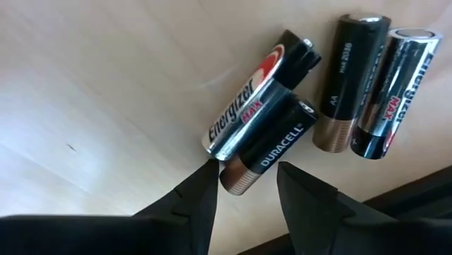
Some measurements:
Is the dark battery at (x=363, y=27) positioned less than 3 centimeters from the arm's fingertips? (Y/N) N.
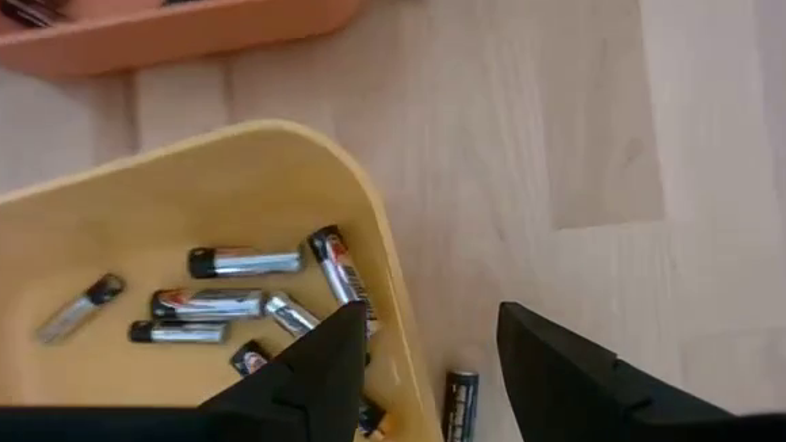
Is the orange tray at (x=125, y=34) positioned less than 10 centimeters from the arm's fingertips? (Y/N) N.
